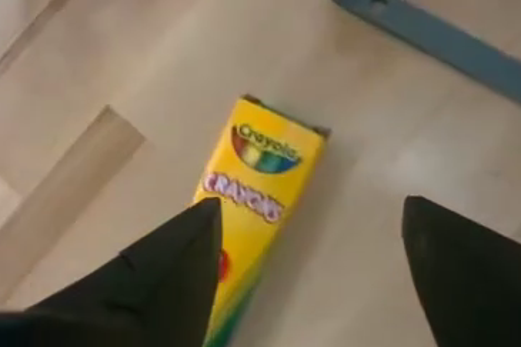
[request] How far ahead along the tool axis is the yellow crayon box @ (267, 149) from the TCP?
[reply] 67 mm
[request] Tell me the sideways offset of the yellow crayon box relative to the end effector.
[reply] left 13 mm
